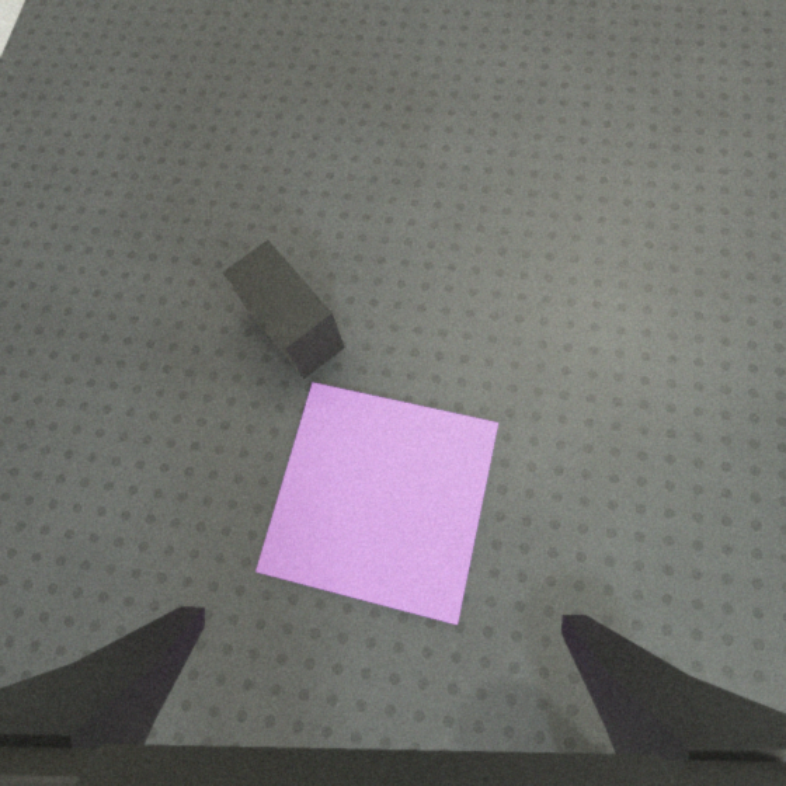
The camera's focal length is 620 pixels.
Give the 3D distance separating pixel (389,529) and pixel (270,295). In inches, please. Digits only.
5.2
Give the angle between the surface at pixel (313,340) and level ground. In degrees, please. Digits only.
90
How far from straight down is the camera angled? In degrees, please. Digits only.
18
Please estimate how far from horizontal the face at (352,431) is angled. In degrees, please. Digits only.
0
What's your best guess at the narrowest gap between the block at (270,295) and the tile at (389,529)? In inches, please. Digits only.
0.2
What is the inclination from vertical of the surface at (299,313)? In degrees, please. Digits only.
90
